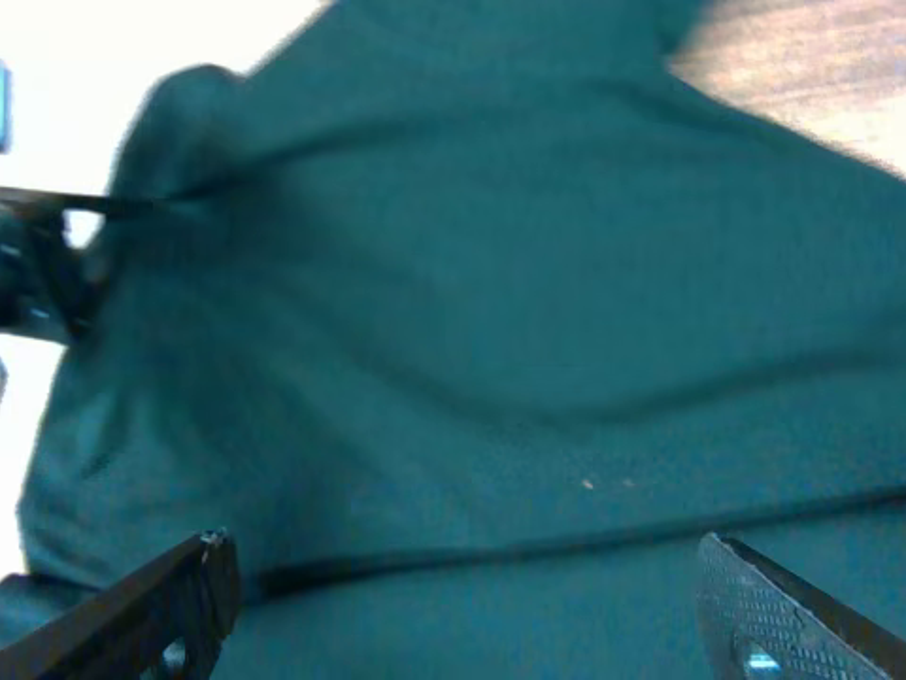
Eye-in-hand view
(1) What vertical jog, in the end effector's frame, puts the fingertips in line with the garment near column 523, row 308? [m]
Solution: You'd move 0.042 meters down.
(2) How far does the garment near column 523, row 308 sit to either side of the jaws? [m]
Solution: Looks like 0.027 meters to the right.
